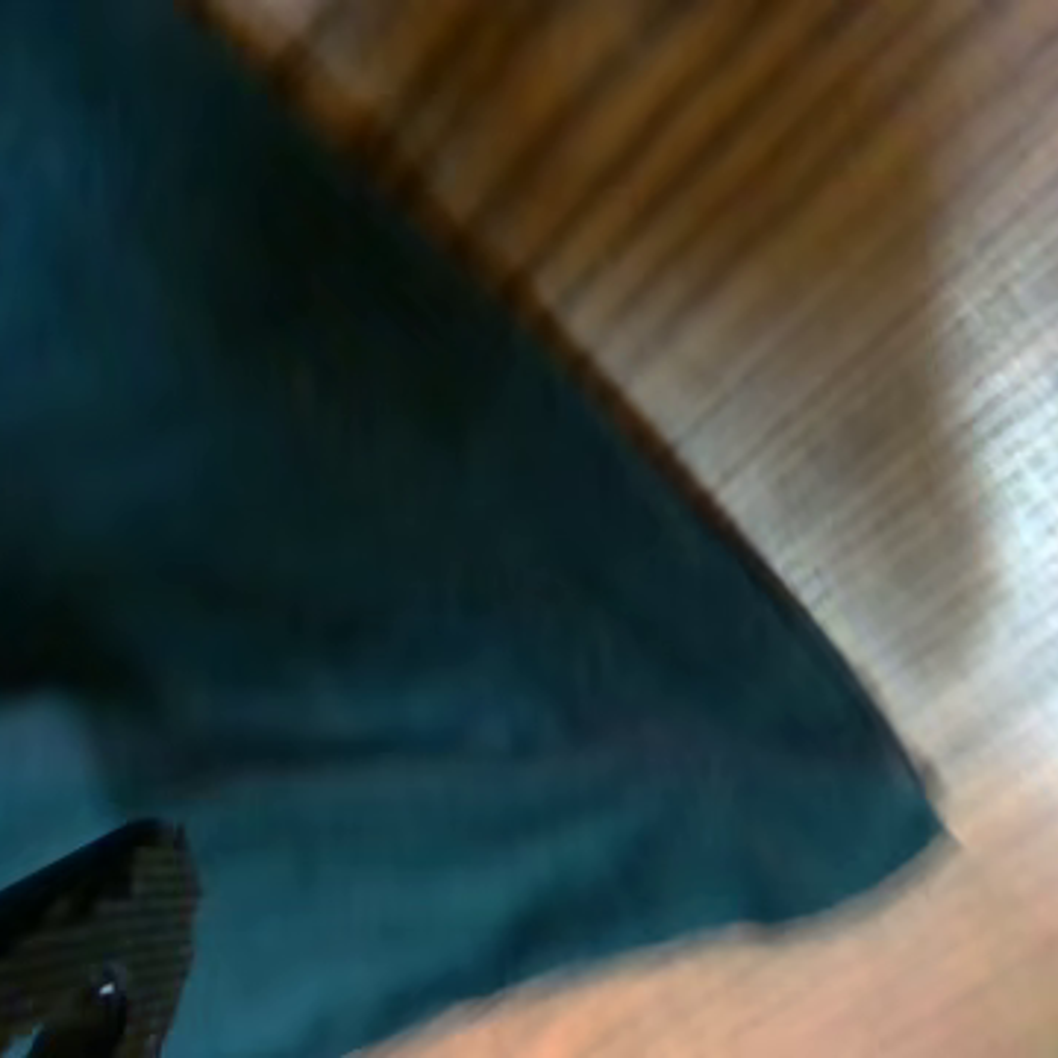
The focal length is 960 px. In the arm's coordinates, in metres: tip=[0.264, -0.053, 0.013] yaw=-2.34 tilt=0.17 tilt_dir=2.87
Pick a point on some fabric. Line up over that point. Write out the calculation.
Fabric: pixel (195, 545)
Going straight down, the gripper lands at: (619, 722)
Offset right in the picture ≈ -0.043 m
Offset up in the picture ≈ 0.027 m
Picture right, in the arm's axes = (cos(yaw), sin(yaw)) = (cos(-2.34), sin(-2.34)) = (-0.696, -0.718)
Picture up, in the arm's axes = (-sin(yaw), cos(yaw)) = (0.718, -0.696)
Move = offset right × picture right + offset up × picture up = -0.043 × (-0.696, -0.718) + 0.027 × (0.718, -0.696) = (0.049, 0.012) m
New position = tip + move = (0.264, -0.053) + (0.049, 0.012) = (0.313, -0.041) m
Distance to move = √(0.049² + 0.012²) = 0.050 m
Lined up before moving (within 0.02 m)? 0.050 ≥ 0.02, so no
